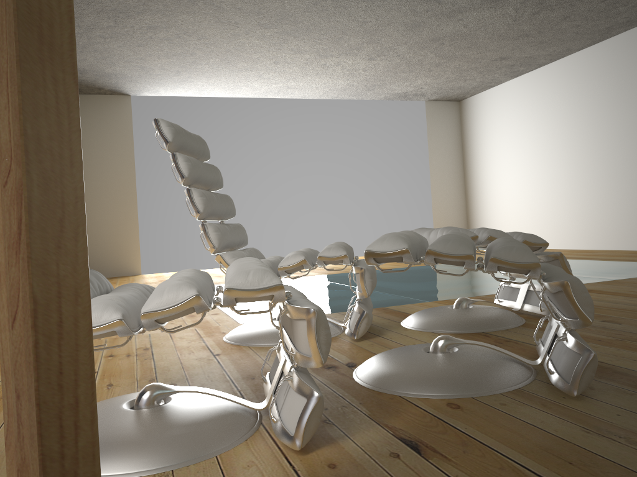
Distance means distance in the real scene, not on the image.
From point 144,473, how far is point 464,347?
103 cm

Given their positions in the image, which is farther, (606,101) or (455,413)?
(606,101)

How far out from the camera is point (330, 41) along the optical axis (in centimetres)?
587

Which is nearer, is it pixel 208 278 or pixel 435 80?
pixel 208 278

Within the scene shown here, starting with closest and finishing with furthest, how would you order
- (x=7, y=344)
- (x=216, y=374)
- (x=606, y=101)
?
(x=7, y=344), (x=216, y=374), (x=606, y=101)

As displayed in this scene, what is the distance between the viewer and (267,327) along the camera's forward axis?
7.80 feet

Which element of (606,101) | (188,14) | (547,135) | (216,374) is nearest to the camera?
(216,374)

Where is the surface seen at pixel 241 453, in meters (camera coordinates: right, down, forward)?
(-0.16, 0.49, 1.16)

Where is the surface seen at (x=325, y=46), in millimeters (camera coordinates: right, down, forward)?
(71, -1913, 6015)

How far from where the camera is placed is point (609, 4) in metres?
5.30

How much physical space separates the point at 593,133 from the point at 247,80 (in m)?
4.32

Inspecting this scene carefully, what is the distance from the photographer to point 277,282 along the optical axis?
113 cm

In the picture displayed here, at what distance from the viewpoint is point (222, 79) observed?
7.01 m

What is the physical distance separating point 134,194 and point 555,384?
687 cm

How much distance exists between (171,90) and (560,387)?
6.91m

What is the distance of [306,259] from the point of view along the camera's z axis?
2234 mm

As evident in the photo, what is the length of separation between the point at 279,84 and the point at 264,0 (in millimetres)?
2693

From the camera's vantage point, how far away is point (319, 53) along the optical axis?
246 inches

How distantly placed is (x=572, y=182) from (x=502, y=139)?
1506 millimetres

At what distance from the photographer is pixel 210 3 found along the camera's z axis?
4.70m

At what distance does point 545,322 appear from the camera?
7.77 ft

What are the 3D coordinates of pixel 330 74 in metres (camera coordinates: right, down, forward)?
(0.15, -1.90, 7.09)

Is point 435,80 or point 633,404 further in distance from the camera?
point 435,80
